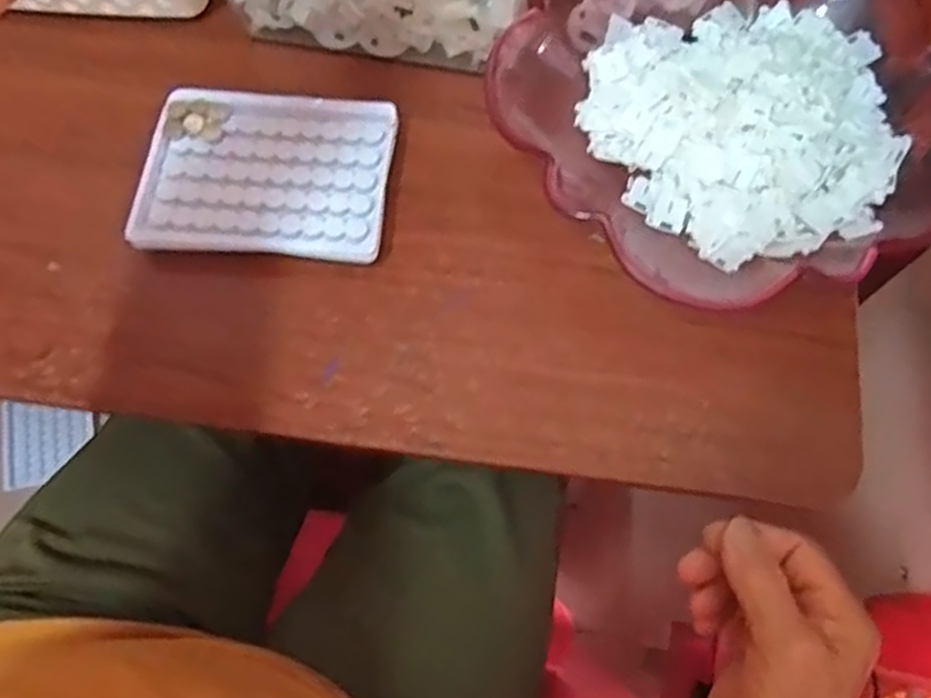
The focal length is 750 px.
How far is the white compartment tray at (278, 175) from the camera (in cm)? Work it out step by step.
Edges: (144, 165), (388, 182)
Physical size: about 13.7 cm
Size in the image = sqrt((388 - 144)^2 + (182 - 165)^2) = 245 px
Distance = focal length * physical size / size in the image = 750 * 13.7 / 245 = 41.9 cm
